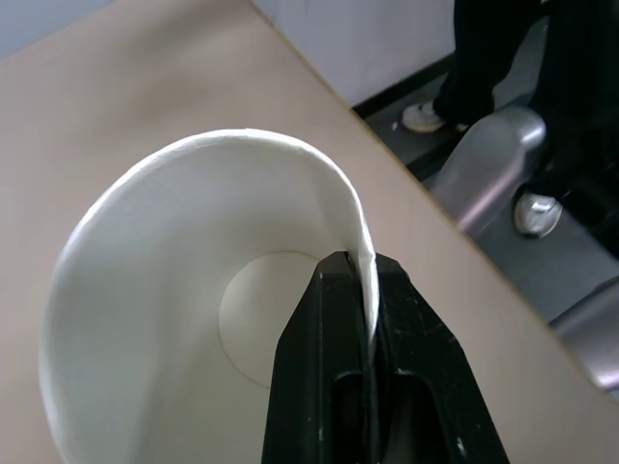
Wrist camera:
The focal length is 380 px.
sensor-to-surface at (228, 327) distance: 131 mm
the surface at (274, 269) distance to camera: 136 mm
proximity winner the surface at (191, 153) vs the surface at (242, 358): The surface at (191, 153)
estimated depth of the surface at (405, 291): 69 mm
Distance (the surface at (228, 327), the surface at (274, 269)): 25 mm
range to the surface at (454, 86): 973 mm
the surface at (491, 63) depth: 878 mm
